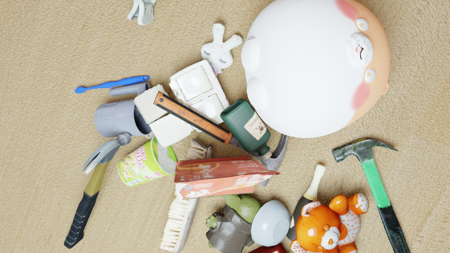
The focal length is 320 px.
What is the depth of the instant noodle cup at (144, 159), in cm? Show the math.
Edge pixels: (118, 170), (175, 154)
Physical span ≈ 13.7 cm
Apparent span = √((175 - 118)² + (170 - 154)²) = 59 px
Distance from the camera = focal length · physical span / apparent span = 320 · 13.7 / 59 = 74.3 cm
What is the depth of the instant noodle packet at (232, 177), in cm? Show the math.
Edge pixels: (173, 181), (279, 173)
Physical span ≈ 19.0 cm
Apparent span = √((279 - 173)² + (181 - 173)²) = 106 px
Distance from the camera = focal length · physical span / apparent span = 320 · 19.0 / 106 = 57.4 cm
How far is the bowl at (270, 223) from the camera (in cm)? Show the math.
Edge pixels: (271, 200), (271, 246)
Physical span ≈ 10.2 cm
Apparent span = 246 - 200 = 46 px
Distance from the camera = focal length · physical span / apparent span = 320 · 10.2 / 46 = 71.0 cm
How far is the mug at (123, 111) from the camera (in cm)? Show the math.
Edge pixels: (95, 125), (148, 125)
Physical span ≈ 12.1 cm
Apparent span = 148 - 95 = 53 px
Distance from the camera = focal length · physical span / apparent span = 320 · 12.1 / 53 = 73.1 cm
